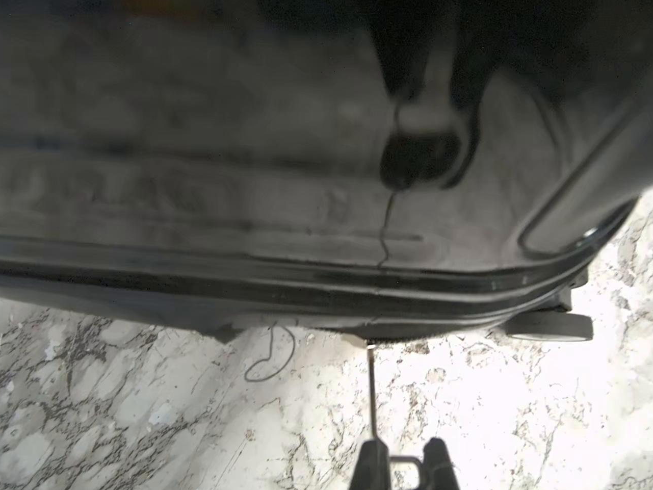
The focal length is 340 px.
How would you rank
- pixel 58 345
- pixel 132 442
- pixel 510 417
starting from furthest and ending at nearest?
pixel 58 345 → pixel 132 442 → pixel 510 417

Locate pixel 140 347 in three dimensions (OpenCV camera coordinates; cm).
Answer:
(-12.2, 6.6, 25.9)

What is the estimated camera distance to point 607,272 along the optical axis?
0.24 meters

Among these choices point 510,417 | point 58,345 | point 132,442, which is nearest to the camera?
point 510,417

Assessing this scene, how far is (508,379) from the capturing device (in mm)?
223

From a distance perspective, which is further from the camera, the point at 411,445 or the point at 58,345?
the point at 58,345

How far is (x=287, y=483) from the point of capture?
222 mm

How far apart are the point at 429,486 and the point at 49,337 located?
0.28 metres

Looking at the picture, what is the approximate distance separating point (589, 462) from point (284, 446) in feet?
0.69

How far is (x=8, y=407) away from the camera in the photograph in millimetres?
257

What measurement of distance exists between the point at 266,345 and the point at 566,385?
21.7 cm

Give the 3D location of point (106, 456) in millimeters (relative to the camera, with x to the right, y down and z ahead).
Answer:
(-135, 125, 240)

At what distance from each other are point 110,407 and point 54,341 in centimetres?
5.9

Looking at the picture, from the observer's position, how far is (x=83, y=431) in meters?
0.25

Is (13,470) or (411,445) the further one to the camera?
(13,470)

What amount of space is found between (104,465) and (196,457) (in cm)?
5.5

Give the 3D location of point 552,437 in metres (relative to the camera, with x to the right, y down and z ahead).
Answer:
(0.157, 0.126, 0.209)

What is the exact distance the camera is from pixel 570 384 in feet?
0.71

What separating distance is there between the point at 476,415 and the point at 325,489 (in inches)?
4.32

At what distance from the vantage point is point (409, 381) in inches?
9.09

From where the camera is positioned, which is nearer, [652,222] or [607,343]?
[607,343]

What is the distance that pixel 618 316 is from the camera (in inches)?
8.92

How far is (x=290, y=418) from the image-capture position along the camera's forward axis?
233 millimetres
